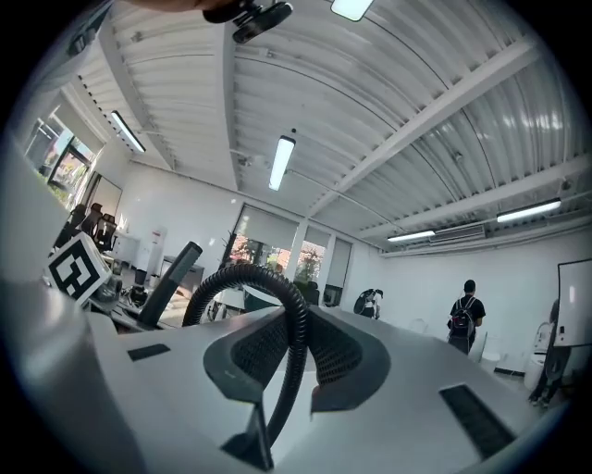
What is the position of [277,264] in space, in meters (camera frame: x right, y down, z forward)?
(-0.573, 0.658, 3.597)

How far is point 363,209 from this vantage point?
2889 millimetres

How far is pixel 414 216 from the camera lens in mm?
2396

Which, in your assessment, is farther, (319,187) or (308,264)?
(308,264)

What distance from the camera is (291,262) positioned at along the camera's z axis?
364.4 cm

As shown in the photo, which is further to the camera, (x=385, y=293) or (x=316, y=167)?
(x=385, y=293)

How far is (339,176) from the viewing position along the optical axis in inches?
85.16

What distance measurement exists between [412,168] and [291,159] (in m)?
1.805

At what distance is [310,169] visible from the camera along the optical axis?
2.220 meters

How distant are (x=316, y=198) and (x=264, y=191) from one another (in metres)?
1.316

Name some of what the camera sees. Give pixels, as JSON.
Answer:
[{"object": "black hose", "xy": [298, 333]}]

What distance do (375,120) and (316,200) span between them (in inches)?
81.29

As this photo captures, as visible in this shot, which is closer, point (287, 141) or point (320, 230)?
point (287, 141)

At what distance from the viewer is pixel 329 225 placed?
12.732ft

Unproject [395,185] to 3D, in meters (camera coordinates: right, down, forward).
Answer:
(1.566, -0.871, 1.921)

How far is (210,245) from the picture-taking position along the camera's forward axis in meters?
2.971

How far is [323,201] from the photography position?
2.803 metres

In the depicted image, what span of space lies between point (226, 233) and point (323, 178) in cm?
251.1
